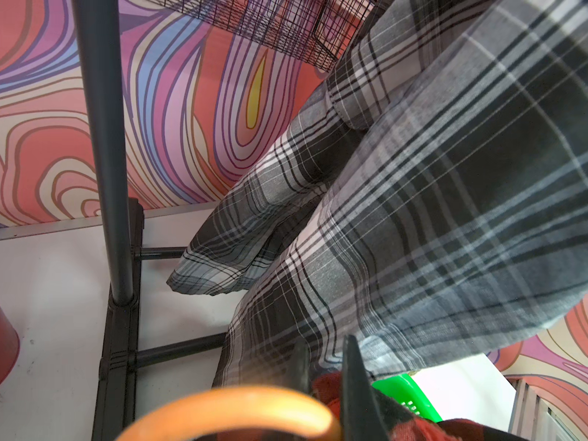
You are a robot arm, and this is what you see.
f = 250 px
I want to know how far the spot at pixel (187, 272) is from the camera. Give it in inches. About 13.7 in
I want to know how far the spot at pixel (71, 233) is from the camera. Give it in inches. About 17.1 in
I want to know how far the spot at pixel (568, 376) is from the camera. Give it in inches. About 21.3 in
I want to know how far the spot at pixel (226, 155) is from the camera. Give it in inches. About 22.1 in
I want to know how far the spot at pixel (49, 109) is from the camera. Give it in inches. About 13.9 in
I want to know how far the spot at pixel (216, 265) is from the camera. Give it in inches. About 12.9 in
